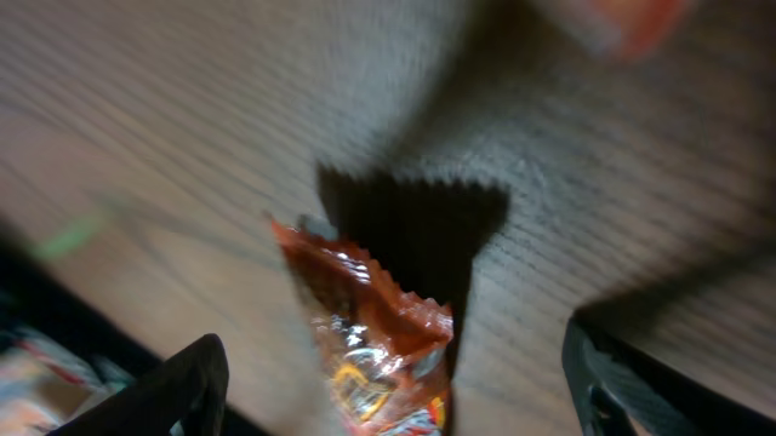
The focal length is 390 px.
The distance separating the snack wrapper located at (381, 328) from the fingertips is 0.7 cm.
